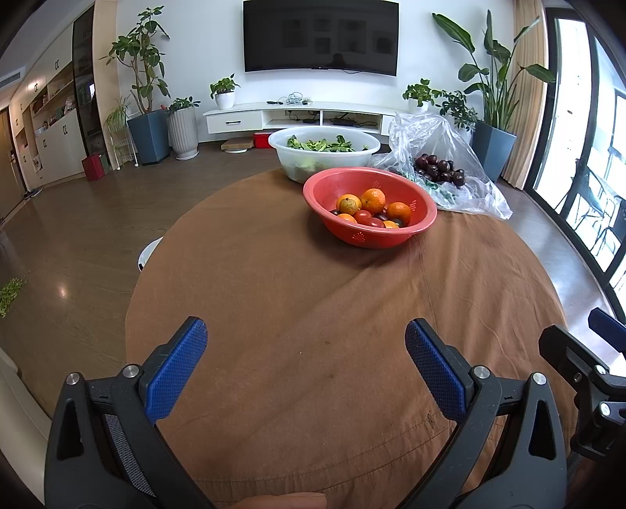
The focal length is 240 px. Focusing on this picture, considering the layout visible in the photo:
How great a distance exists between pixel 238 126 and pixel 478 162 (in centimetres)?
192.2

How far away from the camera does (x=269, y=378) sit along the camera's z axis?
0.631 feet

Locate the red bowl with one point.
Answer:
(423,219)

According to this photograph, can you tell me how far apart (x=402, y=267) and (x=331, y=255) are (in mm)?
96

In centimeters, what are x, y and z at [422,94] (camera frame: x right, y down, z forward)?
(93.6, -125.4, 146.9)

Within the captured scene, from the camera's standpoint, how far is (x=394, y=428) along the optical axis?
0.498 ft

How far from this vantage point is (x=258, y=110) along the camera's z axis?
1729mm

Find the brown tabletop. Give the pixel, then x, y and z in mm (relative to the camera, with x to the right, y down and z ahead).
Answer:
(297,298), at (-9, 52, 263)

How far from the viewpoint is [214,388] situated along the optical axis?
7.12 inches

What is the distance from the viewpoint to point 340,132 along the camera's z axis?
1.795 feet

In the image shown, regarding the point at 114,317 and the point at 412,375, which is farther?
the point at 114,317

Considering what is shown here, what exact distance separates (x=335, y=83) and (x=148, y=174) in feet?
6.211

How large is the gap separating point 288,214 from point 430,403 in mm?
331

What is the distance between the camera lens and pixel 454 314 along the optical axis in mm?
238

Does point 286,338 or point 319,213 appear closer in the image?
point 286,338

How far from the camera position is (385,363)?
20.1 cm

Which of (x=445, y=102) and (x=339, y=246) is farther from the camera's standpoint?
(x=445, y=102)

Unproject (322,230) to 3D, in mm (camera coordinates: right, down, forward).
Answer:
(26, -31, 358)

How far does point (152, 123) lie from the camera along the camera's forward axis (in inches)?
67.47
